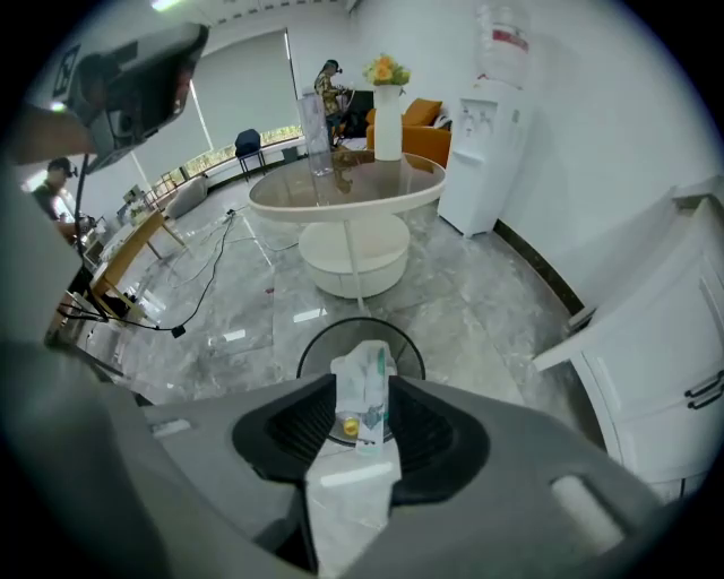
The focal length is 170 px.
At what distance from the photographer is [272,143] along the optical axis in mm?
2463

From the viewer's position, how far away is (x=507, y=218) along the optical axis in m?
0.86

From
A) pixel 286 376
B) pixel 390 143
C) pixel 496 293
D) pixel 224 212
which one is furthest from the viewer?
pixel 224 212

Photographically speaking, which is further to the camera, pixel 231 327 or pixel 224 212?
pixel 224 212

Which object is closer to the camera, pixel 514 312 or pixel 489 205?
pixel 514 312

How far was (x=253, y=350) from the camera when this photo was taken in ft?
1.93

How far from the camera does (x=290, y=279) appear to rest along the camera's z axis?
31.47 inches

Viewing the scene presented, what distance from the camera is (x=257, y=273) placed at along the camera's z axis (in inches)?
33.36

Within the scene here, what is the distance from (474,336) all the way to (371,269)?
47.2 centimetres

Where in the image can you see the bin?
(311,346)

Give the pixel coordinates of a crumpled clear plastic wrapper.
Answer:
(364, 391)

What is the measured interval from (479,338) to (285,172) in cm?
94.7

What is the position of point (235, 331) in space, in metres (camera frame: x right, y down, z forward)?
(-0.563, 0.181, 0.636)

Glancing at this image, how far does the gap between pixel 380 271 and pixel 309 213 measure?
33.3 centimetres

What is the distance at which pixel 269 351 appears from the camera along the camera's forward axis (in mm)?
585

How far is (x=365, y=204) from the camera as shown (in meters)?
0.28

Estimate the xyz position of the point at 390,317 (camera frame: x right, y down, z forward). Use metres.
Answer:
(0.105, 0.103, 0.652)

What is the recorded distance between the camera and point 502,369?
490mm

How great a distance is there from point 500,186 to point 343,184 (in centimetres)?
93.1
